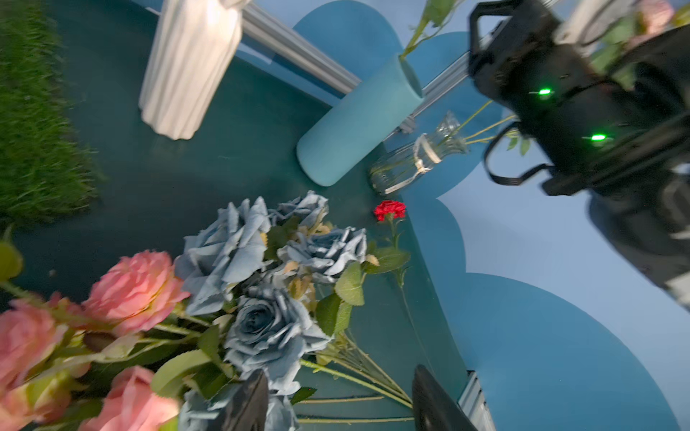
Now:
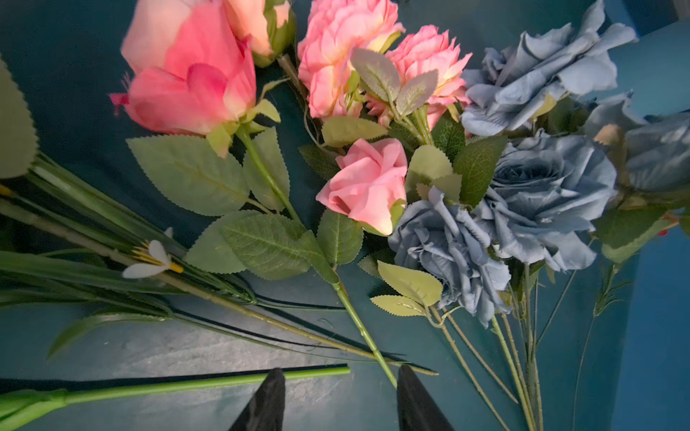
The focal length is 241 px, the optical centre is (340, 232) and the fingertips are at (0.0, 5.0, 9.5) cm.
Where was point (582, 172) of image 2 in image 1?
[285, 309]
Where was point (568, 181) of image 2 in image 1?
[282, 316]
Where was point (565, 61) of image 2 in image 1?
[226, 261]
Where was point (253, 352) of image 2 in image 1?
out of view
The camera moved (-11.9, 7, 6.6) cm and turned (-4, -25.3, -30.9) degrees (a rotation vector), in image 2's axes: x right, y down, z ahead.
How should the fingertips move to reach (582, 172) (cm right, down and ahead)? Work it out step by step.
Match in image 1: (285, 309)
Lens distortion: small
Corrected for the turn = (285, 309) rotated by (4, 25.3, 30.9) degrees = (362, 280)
Shift in x = 362 - 582 = -220 px
Pixels from centre = 362 - 340 = 22 px
Depth = (focal length * move right - pixels from centre * move ahead) / shift = (241 * (-11.9) - 22 * 6.6) / (-220) = (-2867.9 - 145.2) / (-220) = -3013.1 / (-220) = 13.7 cm
Right of the camera ≈ 13.8 cm
Down from the camera ≈ -3.2 cm
From the fingertips = (right, down, depth) - fingertips = (13.8, -3.2, 13.7) - (0.0, 5.0, 9.5) = (13.8, -8.2, 4.2) cm
Would closing now pinch that exact spot? no
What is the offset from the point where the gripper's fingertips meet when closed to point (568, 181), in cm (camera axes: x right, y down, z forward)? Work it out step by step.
Match in image 1: (282, 316)
Lens distortion: small
Corrected for the turn = (282, 316) rotated by (4, 25.3, 30.9) degrees = (356, 283)
Shift in x = 356 - 568 = -212 px
Pixels from centre = 356 - 340 = 16 px
Depth = (focal length * move right - pixels from centre * move ahead) / shift = (241 * (-11.9) - 16 * 6.6) / (-212) = (-2867.9 - 105.6) / (-212) = -2973.5 / (-212) = 14.0 cm
Right of the camera = (x - centre x) * depth / focal length = (568 - 340) * 14.0 / 241 = 13.2 cm
Down from the camera = (y - centre y) * depth / focal length = (181 - 232) * 14.0 / 241 = -3.0 cm
From the fingertips = (right, down, depth) - fingertips = (13.2, -3.0, 14.0) - (0.0, 5.0, 9.5) = (13.2, -8.0, 4.5) cm
Would closing now pinch that exact spot? no
